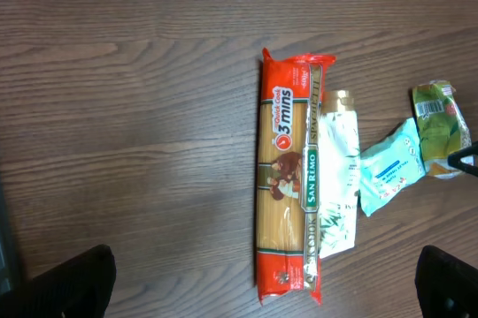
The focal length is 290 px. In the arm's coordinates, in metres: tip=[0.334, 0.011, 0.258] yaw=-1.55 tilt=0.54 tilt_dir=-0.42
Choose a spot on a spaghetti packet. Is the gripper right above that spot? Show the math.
Spaghetti packet: pixel (288, 266)
Where the gripper would land: (206, 191)
Gap right in the picture: about 0.093 m
Gap up in the picture: about -0.086 m
Picture right, in the arm's axes = (cos(yaw), sin(yaw)) = (cos(-1.55), sin(-1.55)) = (0.021, -1.000)
Picture up, in the arm's axes = (-sin(yaw), cos(yaw)) = (1.000, 0.021)
Move = gap right * picture right + gap up * picture up = 0.093 * (0.021, -1.000) + (-0.086) * (1.000, 0.021) = (-0.084, -0.095) m
Target = tip + move = (0.334, 0.011) + (-0.084, -0.095) = (0.250, -0.084) m
Distance to move = sqrt((-0.084)^2 + (-0.095)^2) = 0.127 m
Lined up (within 0.02 m)? 0.127 >= 0.02, so no
